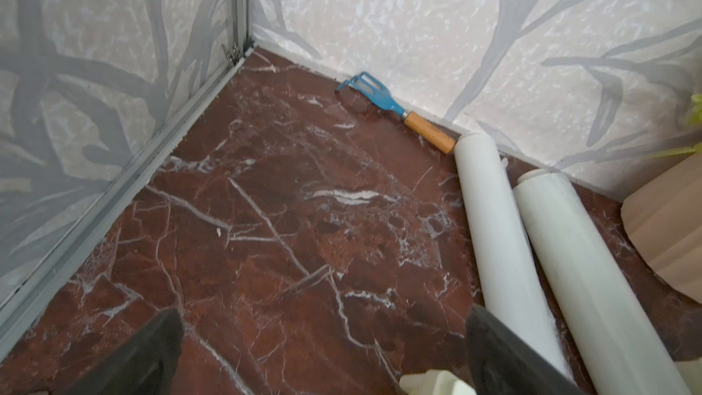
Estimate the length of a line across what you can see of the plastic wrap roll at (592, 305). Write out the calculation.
Real span ≈ 7.5 cm
Edge pixels: (566, 320), (629, 286)
Span in pixels = √((629 - 566)² + (320 - 286)²) = 72 px
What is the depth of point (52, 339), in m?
0.234
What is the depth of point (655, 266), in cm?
39.5
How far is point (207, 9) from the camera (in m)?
0.417
